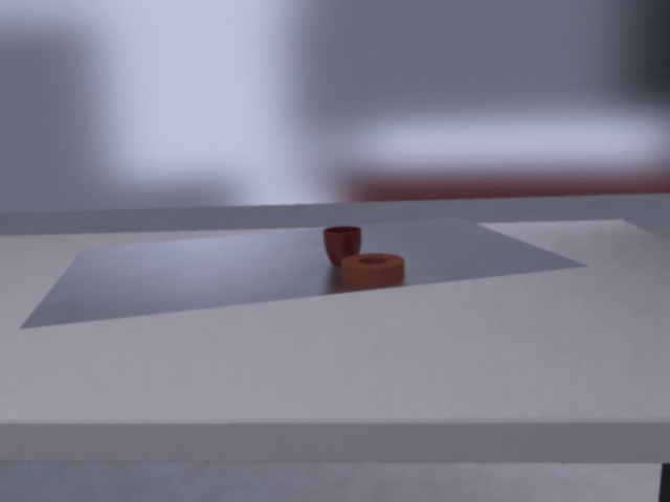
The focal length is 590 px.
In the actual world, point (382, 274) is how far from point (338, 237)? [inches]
3.5 inches
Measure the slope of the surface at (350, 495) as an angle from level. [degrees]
0 deg
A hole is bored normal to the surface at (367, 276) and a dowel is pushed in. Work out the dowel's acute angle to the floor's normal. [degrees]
90 deg
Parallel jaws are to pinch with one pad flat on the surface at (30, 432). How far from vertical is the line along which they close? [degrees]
90 deg
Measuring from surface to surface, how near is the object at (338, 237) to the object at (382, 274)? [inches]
0.6 inches
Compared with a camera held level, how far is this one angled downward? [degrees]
13 deg
